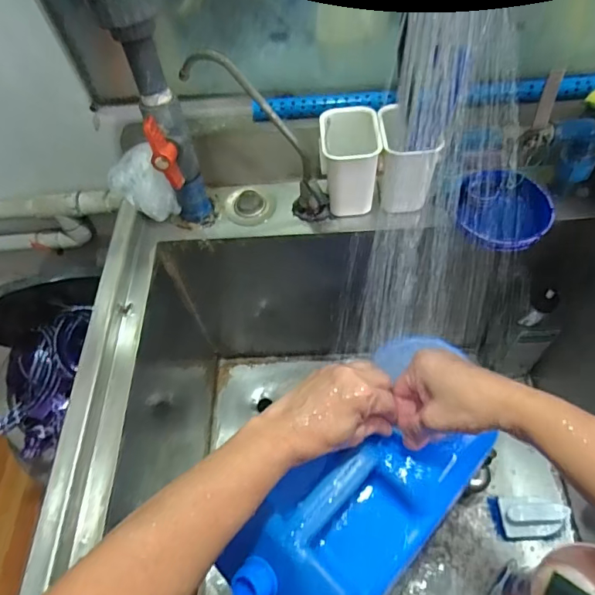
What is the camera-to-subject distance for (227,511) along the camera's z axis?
1.119 feet

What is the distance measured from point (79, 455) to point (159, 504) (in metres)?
0.19

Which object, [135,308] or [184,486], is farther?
[135,308]

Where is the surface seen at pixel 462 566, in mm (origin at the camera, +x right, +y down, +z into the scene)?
(261, 426, 744)

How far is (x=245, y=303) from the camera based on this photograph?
3.253ft

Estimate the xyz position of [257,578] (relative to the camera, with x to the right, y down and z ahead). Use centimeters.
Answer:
(-3.4, 24.1, 40.4)

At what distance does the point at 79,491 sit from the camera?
47.3 cm

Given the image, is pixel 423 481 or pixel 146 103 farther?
pixel 146 103

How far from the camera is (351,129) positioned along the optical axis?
1.875 feet

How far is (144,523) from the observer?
318mm

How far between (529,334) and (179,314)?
1.860 ft

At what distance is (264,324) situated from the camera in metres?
0.99

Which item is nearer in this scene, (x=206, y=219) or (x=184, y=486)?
(x=184, y=486)

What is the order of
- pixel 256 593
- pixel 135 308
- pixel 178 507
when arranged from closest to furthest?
pixel 178 507
pixel 256 593
pixel 135 308

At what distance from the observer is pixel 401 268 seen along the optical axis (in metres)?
0.92

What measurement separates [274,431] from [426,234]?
23.58 inches

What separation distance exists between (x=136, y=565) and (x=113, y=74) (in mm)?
643

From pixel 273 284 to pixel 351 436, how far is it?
634 mm

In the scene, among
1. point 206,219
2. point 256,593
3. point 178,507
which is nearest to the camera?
point 178,507

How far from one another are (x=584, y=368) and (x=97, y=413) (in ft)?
2.64

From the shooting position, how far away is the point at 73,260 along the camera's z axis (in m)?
0.98

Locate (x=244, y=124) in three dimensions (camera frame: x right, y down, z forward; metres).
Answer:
(-0.075, -0.245, 0.669)

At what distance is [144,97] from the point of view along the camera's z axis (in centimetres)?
53.7
